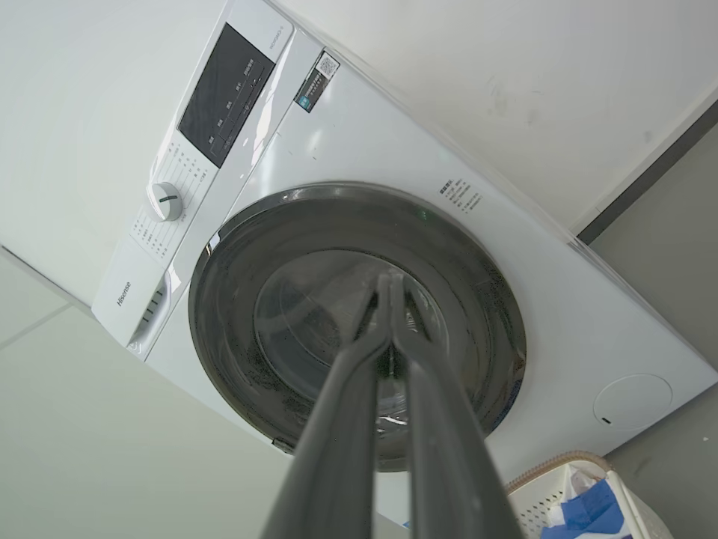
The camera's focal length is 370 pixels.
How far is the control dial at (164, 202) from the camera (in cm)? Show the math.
True span ≈ 5.4 cm
Edges: (163, 182), (166, 221)
Apparent span = sqrt((166 - 163)^2 + (221 - 182)^2) = 39 px
Depth = focal length * true span / apparent span = 370 * 5.4 / 39 = 51.2 cm
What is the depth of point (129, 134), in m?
1.11
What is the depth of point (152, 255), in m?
0.57
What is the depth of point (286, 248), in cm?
49.0
